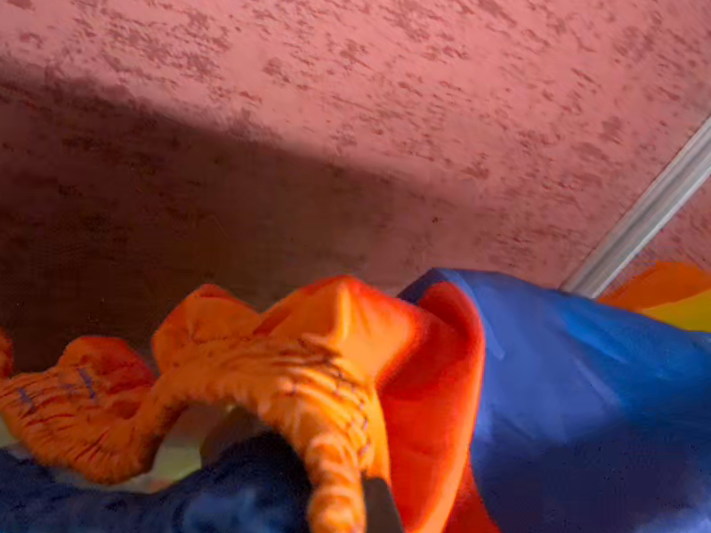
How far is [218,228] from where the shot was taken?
0.54m

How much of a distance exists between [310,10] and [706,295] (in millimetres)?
310

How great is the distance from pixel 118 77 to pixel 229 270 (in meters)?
0.23

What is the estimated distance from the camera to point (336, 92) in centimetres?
48.8

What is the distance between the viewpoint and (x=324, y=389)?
10.2cm

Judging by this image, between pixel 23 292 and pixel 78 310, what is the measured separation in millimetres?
53

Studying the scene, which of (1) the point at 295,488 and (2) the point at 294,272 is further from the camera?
(2) the point at 294,272

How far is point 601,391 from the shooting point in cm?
25.9

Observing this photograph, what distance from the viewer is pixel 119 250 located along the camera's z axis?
0.51m

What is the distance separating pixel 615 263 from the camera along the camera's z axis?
90.2 cm

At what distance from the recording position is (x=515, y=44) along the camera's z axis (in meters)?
0.54

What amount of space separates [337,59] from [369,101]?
0.190 ft

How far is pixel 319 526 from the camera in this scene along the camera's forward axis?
0.08 meters

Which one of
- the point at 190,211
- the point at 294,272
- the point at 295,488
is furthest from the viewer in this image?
the point at 294,272

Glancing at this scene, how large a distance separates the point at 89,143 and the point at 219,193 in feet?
0.39

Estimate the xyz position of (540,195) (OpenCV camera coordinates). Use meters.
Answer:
(0.223, -0.084, 0.732)

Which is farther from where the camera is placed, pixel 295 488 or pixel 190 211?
pixel 190 211

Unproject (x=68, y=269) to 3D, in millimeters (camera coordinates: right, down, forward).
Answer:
(-244, 0, 506)

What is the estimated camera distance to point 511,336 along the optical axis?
0.25 m

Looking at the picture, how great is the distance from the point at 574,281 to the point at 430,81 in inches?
20.27

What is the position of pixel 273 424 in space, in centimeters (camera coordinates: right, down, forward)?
(-1.3, 2.3, 9.9)

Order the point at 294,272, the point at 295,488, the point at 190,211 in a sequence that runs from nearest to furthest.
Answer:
the point at 295,488 → the point at 190,211 → the point at 294,272
